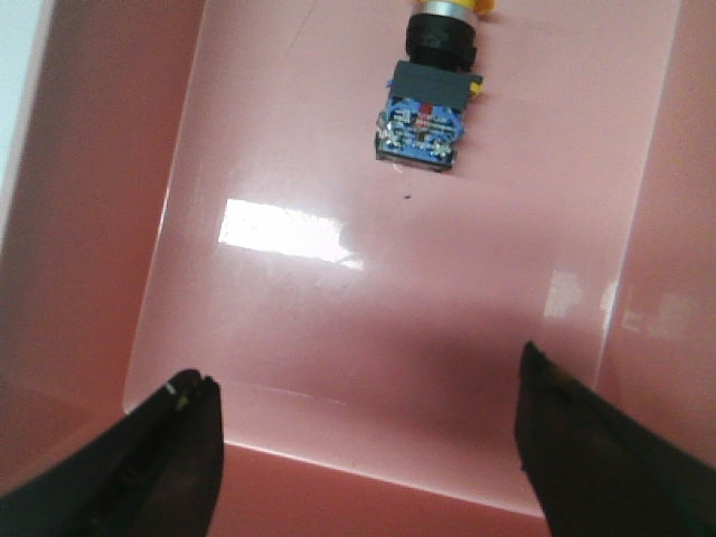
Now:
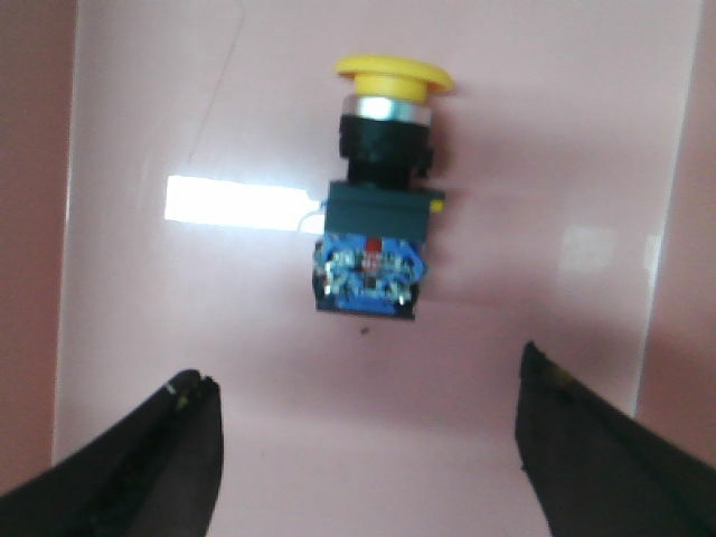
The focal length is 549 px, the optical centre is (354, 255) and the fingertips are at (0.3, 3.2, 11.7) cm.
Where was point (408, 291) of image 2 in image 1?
[449, 147]
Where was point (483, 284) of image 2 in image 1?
[504, 168]
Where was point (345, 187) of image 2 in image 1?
[409, 63]
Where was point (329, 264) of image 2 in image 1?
[390, 122]
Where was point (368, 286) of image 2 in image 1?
[419, 140]
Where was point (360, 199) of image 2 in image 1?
[420, 73]
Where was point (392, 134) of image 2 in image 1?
[448, 27]
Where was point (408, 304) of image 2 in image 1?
[448, 156]
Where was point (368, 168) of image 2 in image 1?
[427, 54]
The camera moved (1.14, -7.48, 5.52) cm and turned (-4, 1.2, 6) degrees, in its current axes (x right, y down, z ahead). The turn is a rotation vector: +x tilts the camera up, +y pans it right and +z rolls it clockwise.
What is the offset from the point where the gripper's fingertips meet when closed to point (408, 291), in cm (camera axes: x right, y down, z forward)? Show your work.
Match in image 1: (449, 147)
Lens distortion: small
Without the rotation = (449, 147) rotated by (4, -1.2, -6) degrees = (425, 98)
Shift in y = 98 − 291 = -193 px
Pixels from centre = 98 − 255 = -157 px
Depth = (focal length × move down − pixels from centre × move ahead) ÷ shift = (549 × (-7.48) − (-157) × 5.52) ÷ (-193) = (-4106.52 − (-866.64)) ÷ (-193) = -3239.88 ÷ (-193) = 16.8 cm
Right of the camera = (x − centre x) × depth ÷ focal length = (408 − 354) × 16.8 ÷ 549 = 1.7 cm
Down from the camera = (y − centre y) × depth ÷ focal length = (291 − 255) × 16.8 ÷ 549 = 1.1 cm
Offset = (right, down, depth) − fingertips = (1.7, 1.1, 16.8) − (0.3, 3.2, 11.7) = (1.4, -2.1, 5.1) cm
Would closing now pinch that exact spot? no
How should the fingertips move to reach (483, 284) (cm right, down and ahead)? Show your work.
Match in image 1: (504, 168)
Lens distortion: small
Without the rotation = (504, 168) rotated by (4, -1.2, -6) degrees = (482, 114)
Shift in y = 114 − 284 = -170 px
Pixels from centre = 114 − 255 = -141 px
Depth = (focal length × move down − pixels from centre × move ahead) ÷ shift = (549 × (-7.48) − (-141) × 5.52) ÷ (-170) = (-4106.52 − (-778.32)) ÷ (-170) = -3328.2 ÷ (-170) = 19.6 cm
Right of the camera = (x − centre x) × depth ÷ focal length = (483 − 354) × 19.6 ÷ 549 = 4.6 cm
Down from the camera = (y − centre y) × depth ÷ focal length = (284 − 255) × 19.6 ÷ 549 = 1.0 cm
Offset = (right, down, depth) − fingertips = (4.6, 1.0, 19.6) − (0.3, 3.2, 11.7) = (4.3, -2.2, 7.9) cm
Would closing now pinch that exact spot? no
